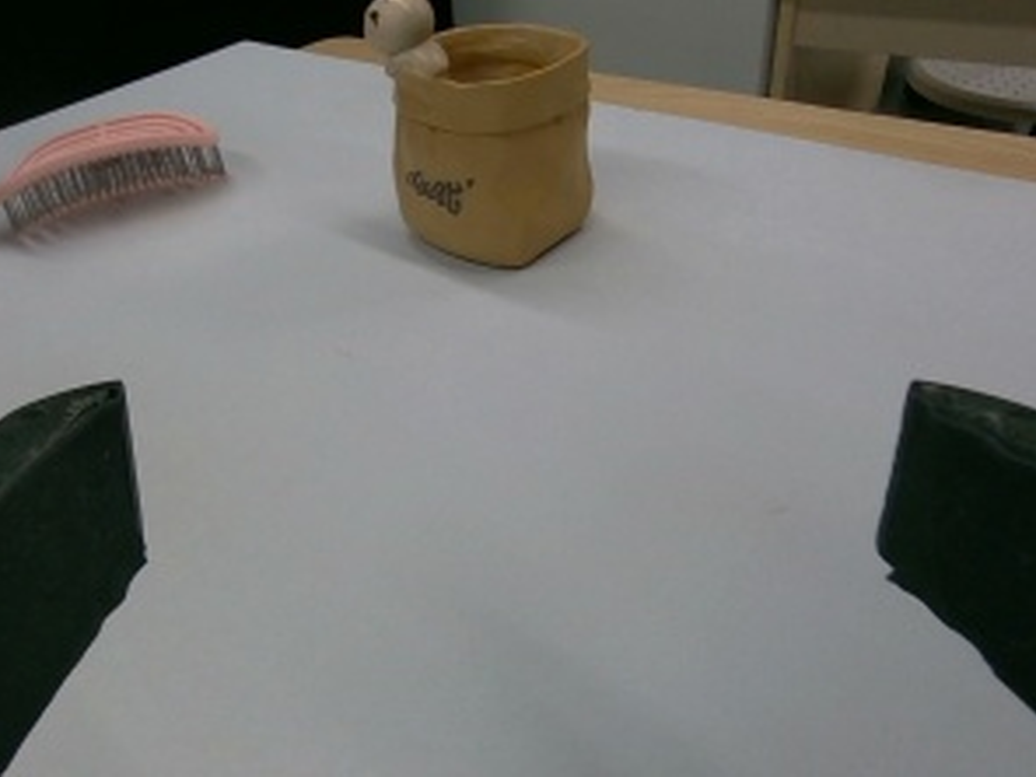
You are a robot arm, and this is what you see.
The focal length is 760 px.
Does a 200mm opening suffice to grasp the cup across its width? yes
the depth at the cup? 279mm
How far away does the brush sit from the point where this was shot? 399mm
